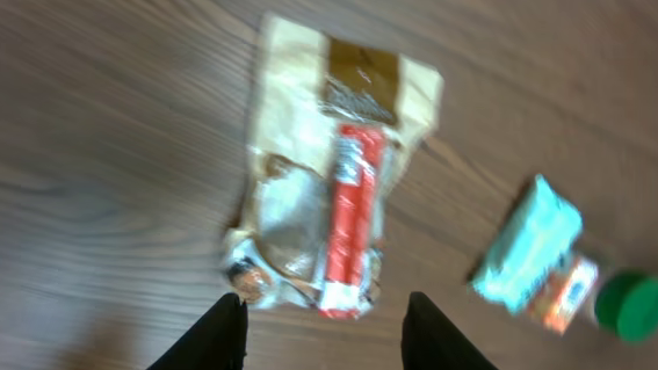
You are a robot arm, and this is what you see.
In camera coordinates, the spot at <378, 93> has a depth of 29cm.
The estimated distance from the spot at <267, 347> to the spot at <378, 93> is 24cm.
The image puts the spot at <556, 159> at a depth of 39cm.
